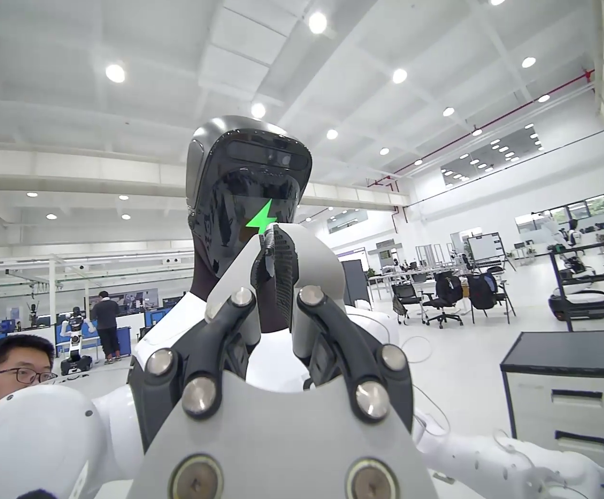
does point (41, 309) exceed 3 meters in distance from the camera
(Y/N)
Y.
Let me know whether point (41, 166) is farther from the camera than 7 meters. (Y/N)
N.
Looking at this photo, would you say point (346, 33) is nearer to the camera than point (130, 260)? (Y/N)
Y.
Need depth of point (103, 277) from the camera. Round it.
Around 5.0 meters.
Camera-to-point (148, 221) range? Round it.
Around 5.6 meters.
